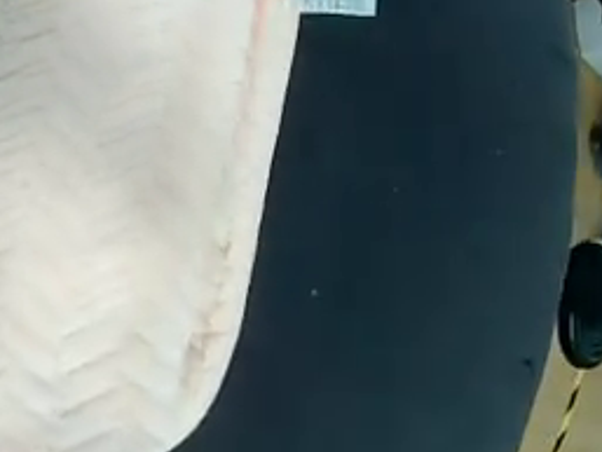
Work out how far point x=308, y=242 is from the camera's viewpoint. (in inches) Depth: 10.4 inches.
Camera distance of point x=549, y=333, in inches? Point x=549, y=333 sits about 14.2 inches away.
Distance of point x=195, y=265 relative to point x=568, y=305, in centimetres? 104.5 centimetres
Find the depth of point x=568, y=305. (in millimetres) It's 1009 millimetres away.
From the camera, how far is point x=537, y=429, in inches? Approximately 56.9 inches.
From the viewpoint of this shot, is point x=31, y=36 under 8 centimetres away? no
